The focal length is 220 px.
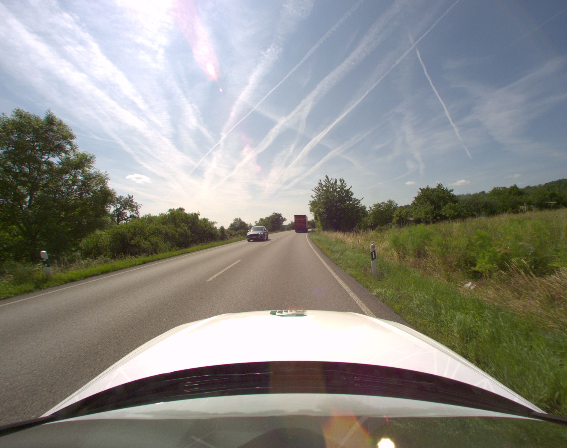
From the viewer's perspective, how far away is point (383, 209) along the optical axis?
52868 millimetres

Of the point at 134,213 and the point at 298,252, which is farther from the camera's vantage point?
the point at 134,213

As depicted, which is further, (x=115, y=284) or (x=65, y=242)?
(x=65, y=242)

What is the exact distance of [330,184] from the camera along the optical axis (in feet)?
117

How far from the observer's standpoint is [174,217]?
2585cm

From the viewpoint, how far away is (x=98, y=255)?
2260 cm

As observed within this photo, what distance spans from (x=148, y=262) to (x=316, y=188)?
1105 inches

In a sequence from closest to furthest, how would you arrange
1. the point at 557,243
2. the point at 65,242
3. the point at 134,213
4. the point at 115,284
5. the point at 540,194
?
the point at 557,243
the point at 115,284
the point at 65,242
the point at 134,213
the point at 540,194

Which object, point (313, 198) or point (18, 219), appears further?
point (313, 198)

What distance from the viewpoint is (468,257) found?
6.57 metres

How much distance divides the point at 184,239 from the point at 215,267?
17.8 m

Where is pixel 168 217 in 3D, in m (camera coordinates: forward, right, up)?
(26.39, -13.40, 0.72)

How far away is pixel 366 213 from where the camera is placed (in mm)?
35170

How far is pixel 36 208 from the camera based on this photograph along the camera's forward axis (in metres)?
15.4

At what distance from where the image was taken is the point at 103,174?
17993 millimetres

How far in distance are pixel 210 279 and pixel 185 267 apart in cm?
282

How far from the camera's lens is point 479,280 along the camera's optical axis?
232 inches

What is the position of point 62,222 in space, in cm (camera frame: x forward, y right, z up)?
(1700, -1658, 10)

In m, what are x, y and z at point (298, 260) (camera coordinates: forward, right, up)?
(9.91, 0.67, -1.58)

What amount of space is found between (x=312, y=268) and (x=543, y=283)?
18.1 feet

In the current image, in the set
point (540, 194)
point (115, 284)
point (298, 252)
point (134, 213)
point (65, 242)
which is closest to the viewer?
point (115, 284)

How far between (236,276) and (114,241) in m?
21.8

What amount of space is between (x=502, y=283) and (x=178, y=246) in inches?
964
